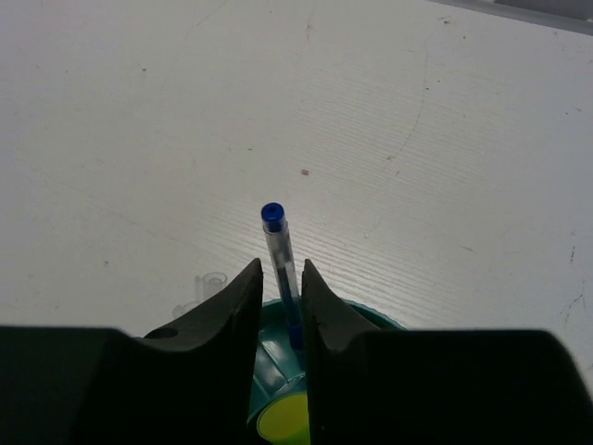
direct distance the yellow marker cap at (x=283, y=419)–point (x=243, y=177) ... 0.217 metres
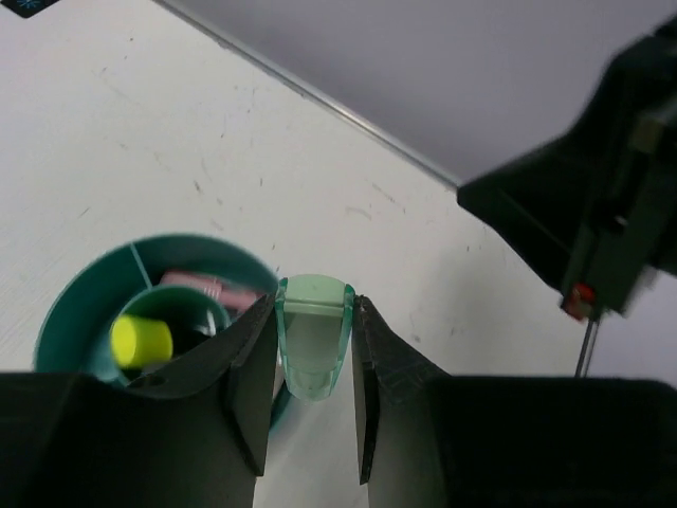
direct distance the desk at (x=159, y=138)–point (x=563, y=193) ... 0.360 metres
